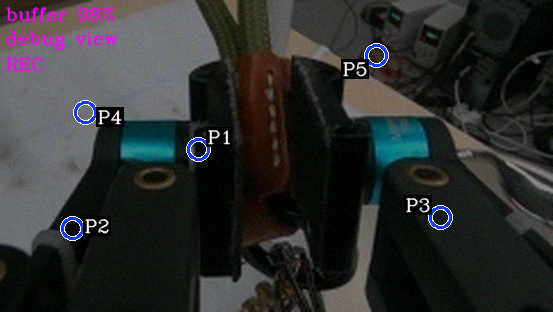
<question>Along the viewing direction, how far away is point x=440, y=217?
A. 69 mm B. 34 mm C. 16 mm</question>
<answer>A.</answer>
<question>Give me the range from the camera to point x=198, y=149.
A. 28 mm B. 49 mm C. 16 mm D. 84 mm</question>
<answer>D.</answer>
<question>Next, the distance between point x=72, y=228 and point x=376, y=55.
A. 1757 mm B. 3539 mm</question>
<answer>A.</answer>
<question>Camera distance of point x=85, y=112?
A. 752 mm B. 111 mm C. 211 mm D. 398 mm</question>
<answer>D.</answer>
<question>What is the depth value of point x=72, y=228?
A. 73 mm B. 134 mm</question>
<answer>A.</answer>
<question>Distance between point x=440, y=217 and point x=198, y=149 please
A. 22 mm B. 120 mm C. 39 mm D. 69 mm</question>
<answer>C.</answer>
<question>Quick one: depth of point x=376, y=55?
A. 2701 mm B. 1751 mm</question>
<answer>B.</answer>
